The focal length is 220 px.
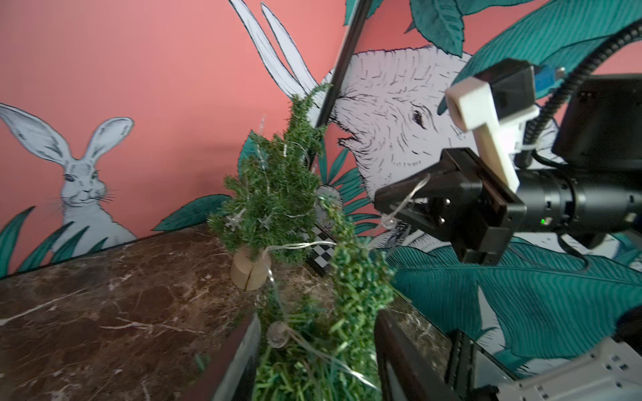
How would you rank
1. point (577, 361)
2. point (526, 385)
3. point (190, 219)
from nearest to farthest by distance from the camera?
point (577, 361), point (526, 385), point (190, 219)

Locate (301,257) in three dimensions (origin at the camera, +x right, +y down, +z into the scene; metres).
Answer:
(-0.029, 0.120, 0.462)

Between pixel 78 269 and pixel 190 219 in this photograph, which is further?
pixel 190 219

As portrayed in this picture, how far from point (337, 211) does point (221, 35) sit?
20.40 inches

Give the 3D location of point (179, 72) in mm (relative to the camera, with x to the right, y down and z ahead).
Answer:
(-284, -240, 471)

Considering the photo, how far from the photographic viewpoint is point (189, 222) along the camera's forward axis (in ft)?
2.225

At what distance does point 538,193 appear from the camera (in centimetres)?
18.8

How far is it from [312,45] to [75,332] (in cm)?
81.4

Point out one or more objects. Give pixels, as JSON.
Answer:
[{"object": "thin string light", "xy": [298, 246]}]

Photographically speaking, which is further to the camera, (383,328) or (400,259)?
(400,259)

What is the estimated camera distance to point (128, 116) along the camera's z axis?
444mm

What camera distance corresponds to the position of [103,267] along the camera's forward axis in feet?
1.550

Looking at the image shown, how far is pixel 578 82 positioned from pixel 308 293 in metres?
0.592

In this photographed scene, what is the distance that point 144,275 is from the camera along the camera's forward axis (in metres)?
0.493

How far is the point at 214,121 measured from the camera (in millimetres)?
581

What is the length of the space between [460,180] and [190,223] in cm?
71.2

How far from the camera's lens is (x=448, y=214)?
21.1 centimetres

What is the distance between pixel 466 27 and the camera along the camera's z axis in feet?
1.866
